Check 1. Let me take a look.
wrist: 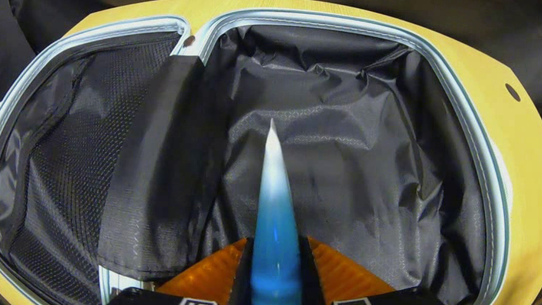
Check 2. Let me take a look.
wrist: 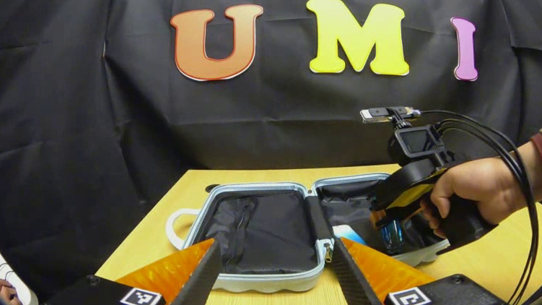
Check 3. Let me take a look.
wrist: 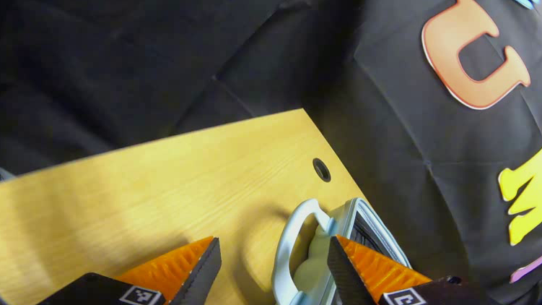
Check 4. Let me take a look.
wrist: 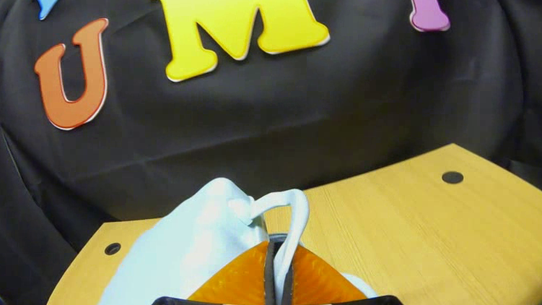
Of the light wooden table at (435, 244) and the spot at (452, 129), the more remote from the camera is the spot at (452, 129).
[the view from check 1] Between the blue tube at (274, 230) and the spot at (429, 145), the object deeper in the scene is the spot at (429, 145).
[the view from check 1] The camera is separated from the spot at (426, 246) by 0.14 metres.
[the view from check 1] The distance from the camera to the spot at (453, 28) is 0.30 metres.
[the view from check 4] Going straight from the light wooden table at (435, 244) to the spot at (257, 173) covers 0.39 metres.
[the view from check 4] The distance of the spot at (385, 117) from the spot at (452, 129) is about 0.23 metres.
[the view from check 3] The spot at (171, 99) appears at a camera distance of 0.53 metres.
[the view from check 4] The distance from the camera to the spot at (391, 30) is 0.38 metres.
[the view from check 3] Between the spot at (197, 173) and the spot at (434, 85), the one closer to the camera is the spot at (197, 173).
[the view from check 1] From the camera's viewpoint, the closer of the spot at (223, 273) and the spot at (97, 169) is the spot at (223, 273).
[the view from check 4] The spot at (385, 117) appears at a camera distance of 0.47 metres.
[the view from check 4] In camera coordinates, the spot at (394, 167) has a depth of 0.51 metres.
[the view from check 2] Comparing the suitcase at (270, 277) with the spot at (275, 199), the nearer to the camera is the suitcase at (270, 277).
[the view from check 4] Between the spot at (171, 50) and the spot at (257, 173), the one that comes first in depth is the spot at (171, 50).
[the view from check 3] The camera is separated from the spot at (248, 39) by 0.47 metres.
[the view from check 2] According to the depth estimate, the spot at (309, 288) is 0.27 metres from the camera.
